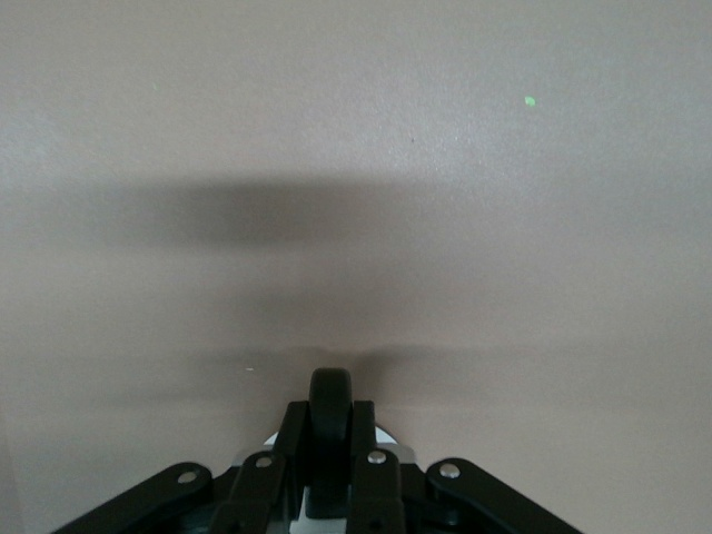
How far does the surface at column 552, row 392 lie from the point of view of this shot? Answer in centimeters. Around 22 centimeters.
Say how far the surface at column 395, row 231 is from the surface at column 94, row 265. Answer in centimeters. That's roughly 14 centimeters.
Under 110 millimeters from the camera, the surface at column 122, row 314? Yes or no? No
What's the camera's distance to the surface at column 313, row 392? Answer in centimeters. Around 17 centimeters.
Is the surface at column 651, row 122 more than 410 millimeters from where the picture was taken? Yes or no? No
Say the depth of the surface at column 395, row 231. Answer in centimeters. It's about 20 centimeters away.
